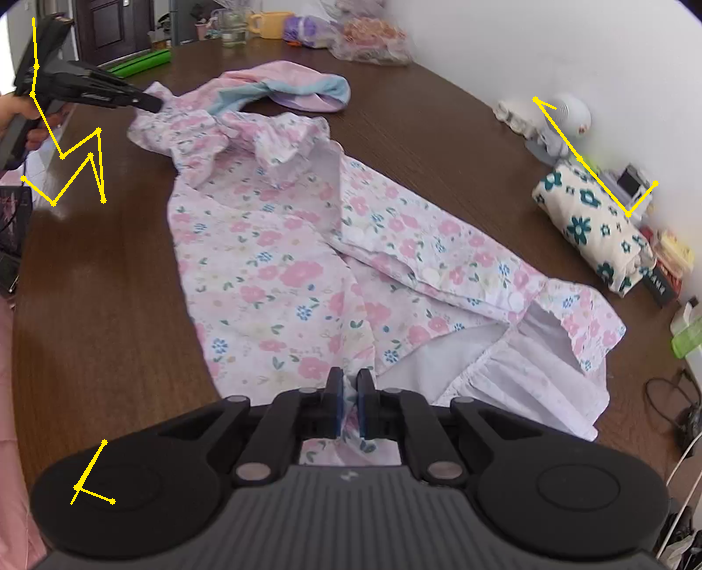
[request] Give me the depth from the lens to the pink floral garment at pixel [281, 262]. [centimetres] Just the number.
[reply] 22
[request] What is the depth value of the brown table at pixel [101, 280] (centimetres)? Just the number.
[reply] 22
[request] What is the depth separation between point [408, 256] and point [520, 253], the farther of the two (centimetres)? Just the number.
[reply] 6
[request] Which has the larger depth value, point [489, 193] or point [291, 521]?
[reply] point [489, 193]
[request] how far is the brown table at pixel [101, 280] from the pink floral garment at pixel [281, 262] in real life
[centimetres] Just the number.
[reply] 16
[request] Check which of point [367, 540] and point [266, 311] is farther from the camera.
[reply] point [266, 311]
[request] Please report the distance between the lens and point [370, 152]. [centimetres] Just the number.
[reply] 36
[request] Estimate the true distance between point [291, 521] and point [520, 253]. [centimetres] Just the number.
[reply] 33
